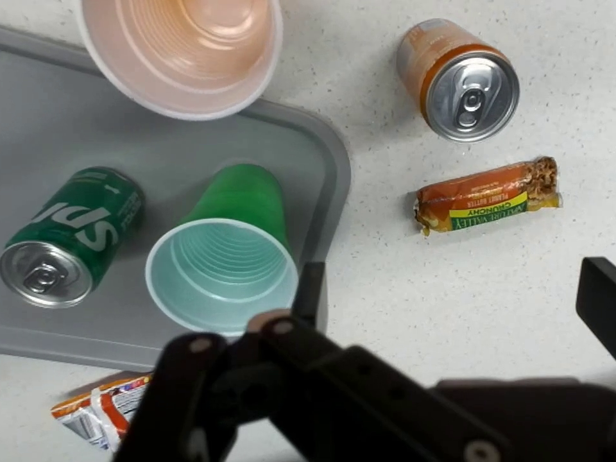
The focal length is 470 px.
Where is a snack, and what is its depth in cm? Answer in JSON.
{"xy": [461, 203], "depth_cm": 39.1}
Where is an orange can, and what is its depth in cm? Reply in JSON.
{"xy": [459, 77], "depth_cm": 25.8}
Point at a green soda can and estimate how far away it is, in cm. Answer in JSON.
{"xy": [59, 252], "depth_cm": 28.9}
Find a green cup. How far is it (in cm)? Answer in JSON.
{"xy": [222, 271], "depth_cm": 35.2}
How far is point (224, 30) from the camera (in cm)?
32.9
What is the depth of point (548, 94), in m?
0.376
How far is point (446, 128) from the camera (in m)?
0.274
